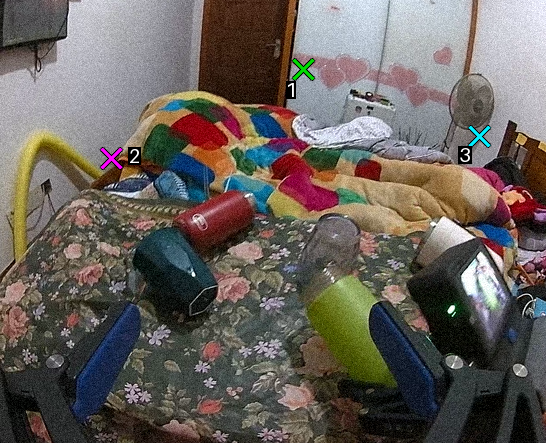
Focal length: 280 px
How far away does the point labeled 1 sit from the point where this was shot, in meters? The depth is 1.94 metres.
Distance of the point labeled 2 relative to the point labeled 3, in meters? Approximately 2.69 metres.
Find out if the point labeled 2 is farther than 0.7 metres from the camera yes
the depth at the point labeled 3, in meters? Approximately 1.60 metres.
